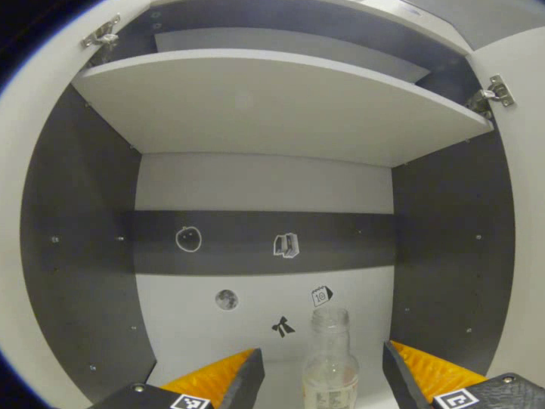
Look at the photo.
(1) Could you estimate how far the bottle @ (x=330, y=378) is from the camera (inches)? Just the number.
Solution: 7.1
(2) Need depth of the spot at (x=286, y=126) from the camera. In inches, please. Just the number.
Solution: 12.7
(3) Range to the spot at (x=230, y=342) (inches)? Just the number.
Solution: 14.3
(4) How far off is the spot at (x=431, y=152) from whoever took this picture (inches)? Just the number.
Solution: 13.9
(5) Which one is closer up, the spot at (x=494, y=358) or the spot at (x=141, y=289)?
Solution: spot at (x=494, y=358)
